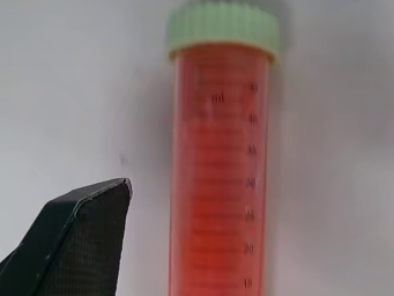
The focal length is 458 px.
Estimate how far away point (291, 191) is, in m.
0.152
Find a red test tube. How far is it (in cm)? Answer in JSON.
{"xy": [219, 212], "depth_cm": 13.1}
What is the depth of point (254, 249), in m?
0.133
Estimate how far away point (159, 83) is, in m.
0.155
